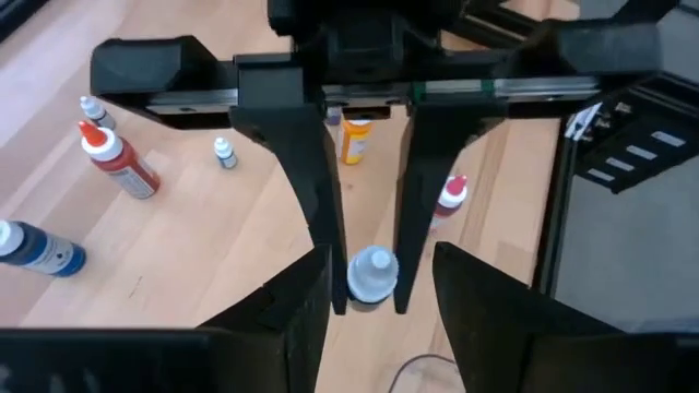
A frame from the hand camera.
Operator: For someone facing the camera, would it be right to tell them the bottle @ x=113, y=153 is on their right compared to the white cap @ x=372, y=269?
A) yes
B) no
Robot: A) yes
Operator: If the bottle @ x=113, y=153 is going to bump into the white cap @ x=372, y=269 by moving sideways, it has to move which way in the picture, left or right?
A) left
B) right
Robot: B) right
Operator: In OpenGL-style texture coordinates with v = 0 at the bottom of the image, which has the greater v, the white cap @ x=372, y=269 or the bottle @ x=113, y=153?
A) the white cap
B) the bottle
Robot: B) the bottle
